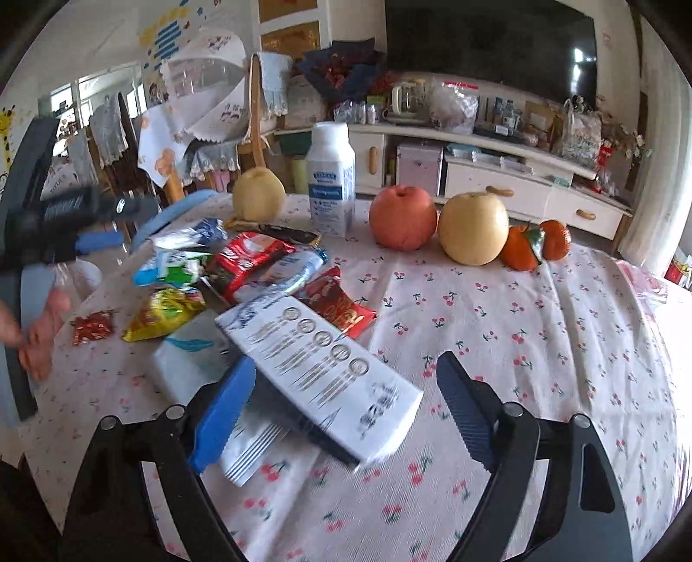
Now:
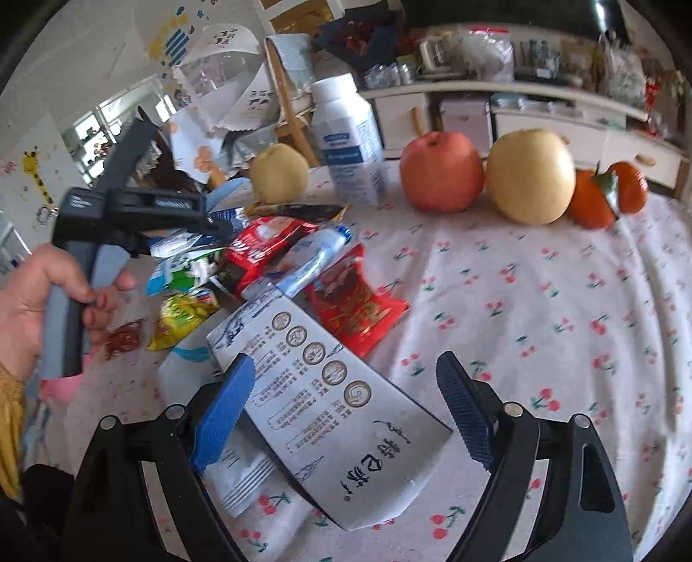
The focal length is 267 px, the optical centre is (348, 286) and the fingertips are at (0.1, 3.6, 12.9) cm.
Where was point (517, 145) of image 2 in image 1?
[466, 204]
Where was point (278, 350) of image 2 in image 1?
[291, 334]
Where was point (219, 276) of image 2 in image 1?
[210, 277]
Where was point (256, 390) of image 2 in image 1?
[274, 364]
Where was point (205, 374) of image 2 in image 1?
[203, 362]
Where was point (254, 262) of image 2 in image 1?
[243, 270]
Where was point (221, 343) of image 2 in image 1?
[234, 325]
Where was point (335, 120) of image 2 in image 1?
[328, 162]
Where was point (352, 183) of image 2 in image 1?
[327, 216]
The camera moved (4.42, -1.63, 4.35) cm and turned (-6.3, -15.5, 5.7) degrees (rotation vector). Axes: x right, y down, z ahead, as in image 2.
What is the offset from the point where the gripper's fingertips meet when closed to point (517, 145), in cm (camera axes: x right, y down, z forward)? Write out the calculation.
In image 1: (466, 204)
Lens distortion: too large to triangulate
Depth ≈ 14.7 cm
Right of the camera ≈ 12.5 cm
Down from the camera ≈ -10.4 cm
From the fingertips = (right, down, depth) - fingertips = (12.5, -10.4, 14.7) - (0.1, 3.6, 12.9) = (12.4, -14.0, 1.8) cm
Between the fingers? no
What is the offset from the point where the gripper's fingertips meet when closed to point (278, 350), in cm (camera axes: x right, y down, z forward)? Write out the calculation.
In image 1: (291, 334)
Lens distortion: small
Corrected for the turn = (291, 334) rotated by (6.3, 15.5, -5.7) degrees = (368, 305)
Shift in x = 368 - 278 = 90 px
Pixels from centre = 368 - 348 = 20 px
Depth = (focal length · move right - pixels from centre · move ahead) / shift = (267 · 4.42 - 20 · 4.35) / 90 = (1180.14 - 87) / 90 = 1093.14 / 90 = 12.1 cm
Right of the camera ≈ -3.3 cm
Down from the camera ≈ 3.0 cm
From the fingertips = (right, down, depth) - fingertips = (-3.3, 3.0, 12.1) - (0.1, 3.6, 12.9) = (-3.4, -0.6, -0.8) cm
Between the fingers? maybe
